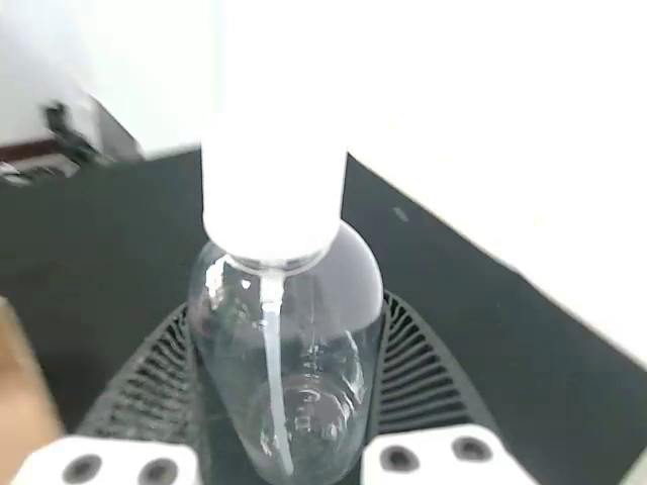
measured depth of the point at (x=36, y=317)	0.283m
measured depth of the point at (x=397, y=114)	0.460m
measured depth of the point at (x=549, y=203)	0.379m
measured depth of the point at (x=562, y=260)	0.387m
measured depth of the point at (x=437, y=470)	0.073m
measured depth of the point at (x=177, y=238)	0.350m
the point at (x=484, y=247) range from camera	0.404m
